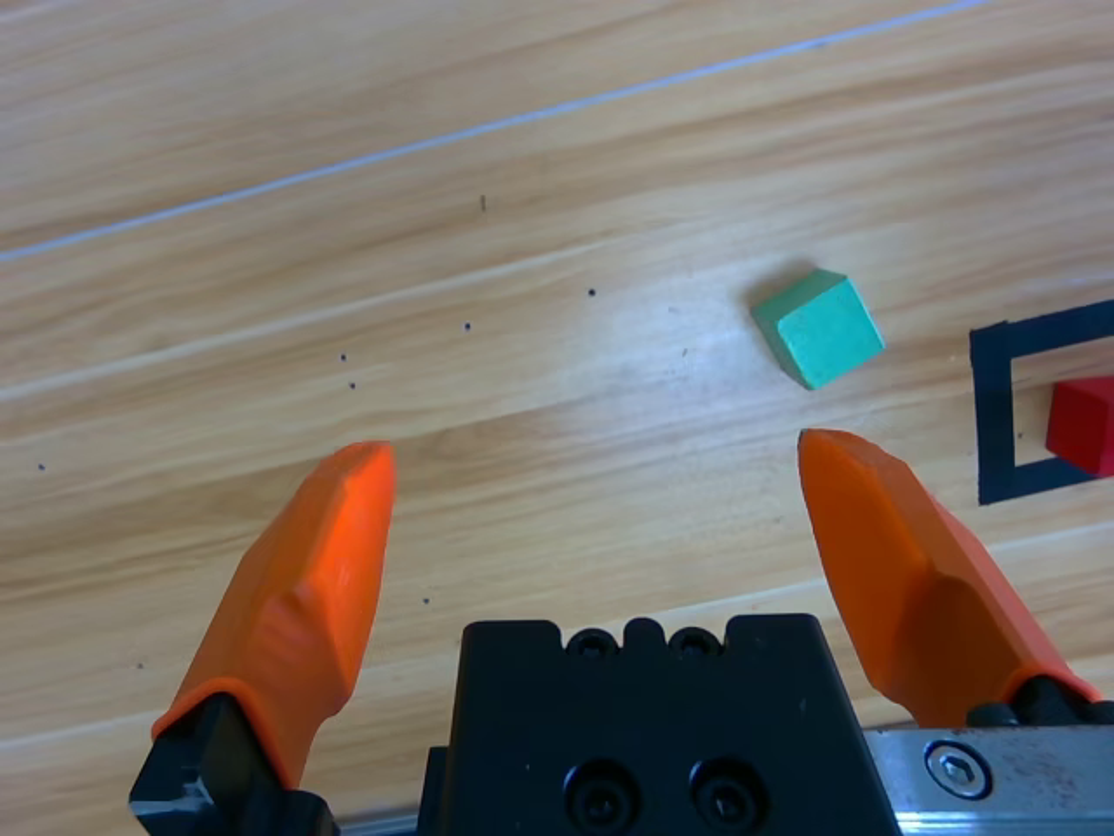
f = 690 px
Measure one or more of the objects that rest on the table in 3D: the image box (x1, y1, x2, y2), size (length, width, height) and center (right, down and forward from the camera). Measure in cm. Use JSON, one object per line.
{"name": "green cube", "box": [752, 270, 884, 390], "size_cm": [4.5, 4.4, 4.2], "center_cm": [12.4, -4.5, 33.9]}

